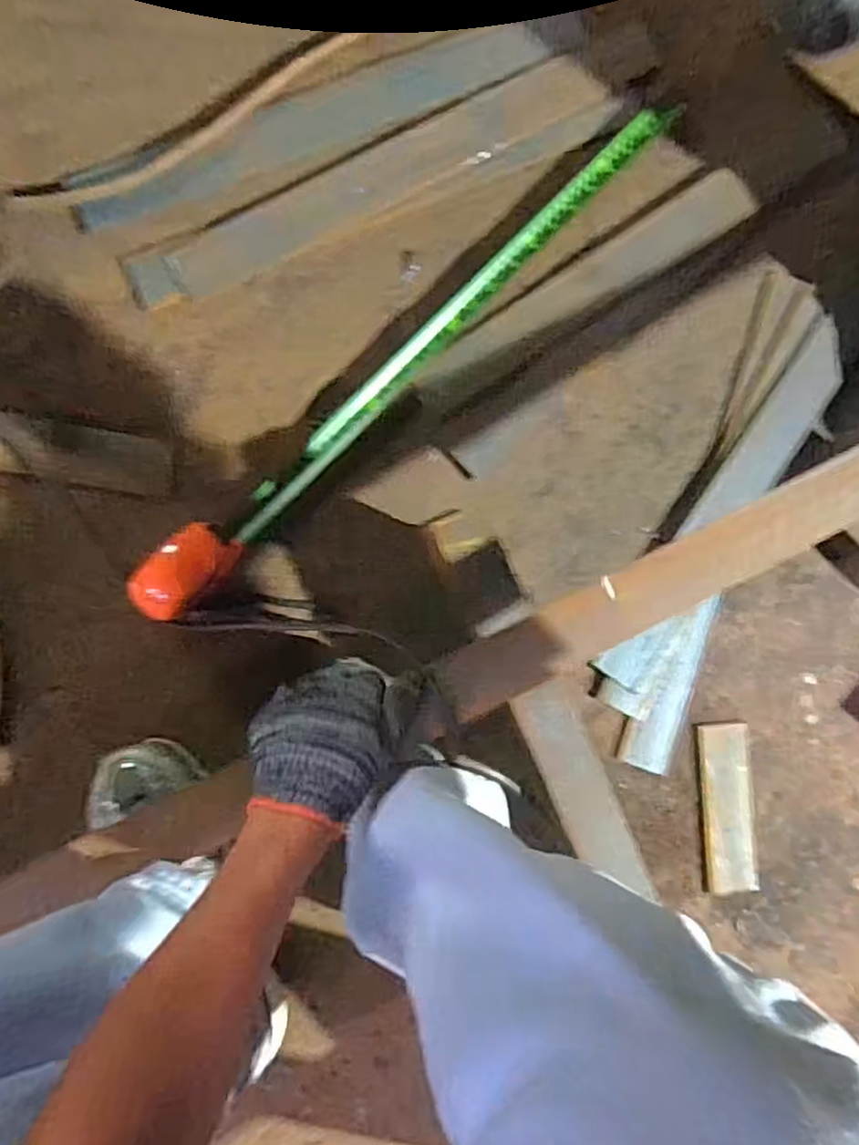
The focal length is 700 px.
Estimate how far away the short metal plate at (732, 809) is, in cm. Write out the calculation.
Endpoints: (721, 723), (733, 895)
Real size ≈ 16.4 cm
Size in the image = √((733 - 721)² + (895 - 723)²) = 172 px
Depth = focal length × real size / size in the image = 700 × 16.4 / 172 = 66.7 cm
